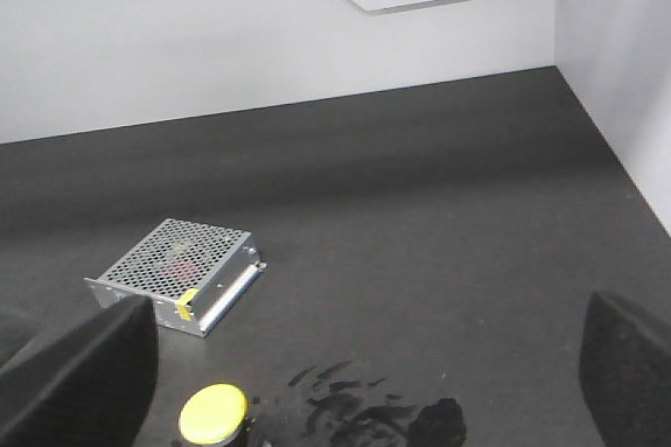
Measure the sideways offset of the yellow cap from the jaws. Answer in inches.
left: 3.5 in
How far should the end effector advance along its axis to be level with the yellow cap (inches)?
around 6.7 in
